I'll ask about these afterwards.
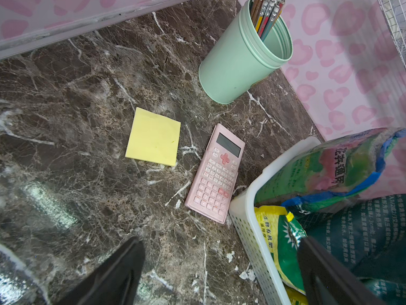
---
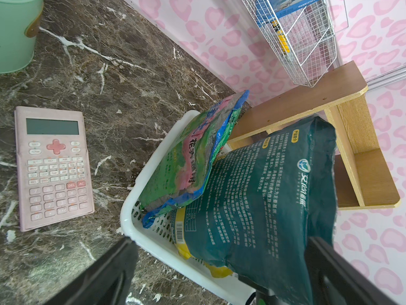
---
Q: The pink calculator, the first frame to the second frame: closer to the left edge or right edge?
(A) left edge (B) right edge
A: (A) left edge
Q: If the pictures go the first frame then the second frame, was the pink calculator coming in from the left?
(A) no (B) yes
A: (A) no
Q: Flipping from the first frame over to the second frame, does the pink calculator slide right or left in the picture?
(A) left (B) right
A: (A) left
